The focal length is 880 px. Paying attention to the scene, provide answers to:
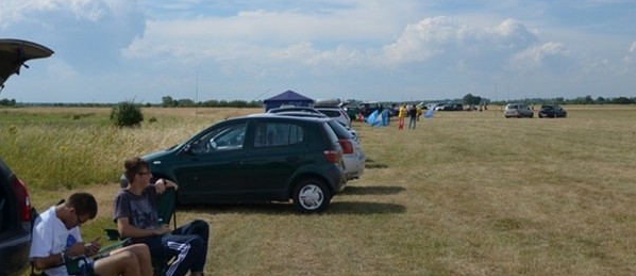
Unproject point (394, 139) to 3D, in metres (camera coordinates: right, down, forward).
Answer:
(3.33, 0.05, 38.70)

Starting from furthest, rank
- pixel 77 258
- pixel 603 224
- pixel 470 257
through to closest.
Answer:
pixel 603 224, pixel 470 257, pixel 77 258

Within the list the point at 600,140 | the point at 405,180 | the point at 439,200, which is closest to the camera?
the point at 439,200

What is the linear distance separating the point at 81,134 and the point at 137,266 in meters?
16.4

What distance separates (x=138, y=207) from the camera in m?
7.53

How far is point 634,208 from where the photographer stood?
13954mm

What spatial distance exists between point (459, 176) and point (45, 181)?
9.07m

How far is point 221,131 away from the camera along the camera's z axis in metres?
13.7

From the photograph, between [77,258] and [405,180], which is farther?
[405,180]

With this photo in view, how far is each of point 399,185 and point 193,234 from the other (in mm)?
10477

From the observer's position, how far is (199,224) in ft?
26.7

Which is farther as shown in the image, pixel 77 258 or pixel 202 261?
pixel 202 261

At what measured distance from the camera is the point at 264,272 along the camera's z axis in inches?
343

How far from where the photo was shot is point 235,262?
9283mm

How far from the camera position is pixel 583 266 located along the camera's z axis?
898 cm

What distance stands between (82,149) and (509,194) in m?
9.52

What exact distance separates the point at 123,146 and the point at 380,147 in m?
12.4

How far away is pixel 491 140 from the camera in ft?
123

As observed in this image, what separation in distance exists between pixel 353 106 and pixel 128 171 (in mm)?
67251

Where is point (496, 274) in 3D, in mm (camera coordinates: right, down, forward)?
(1729, 1323, 8590)

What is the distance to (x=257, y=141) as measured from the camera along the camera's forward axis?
538 inches

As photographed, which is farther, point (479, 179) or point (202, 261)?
point (479, 179)

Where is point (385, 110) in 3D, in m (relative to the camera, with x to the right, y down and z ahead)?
(4.58, -1.88, 59.92)
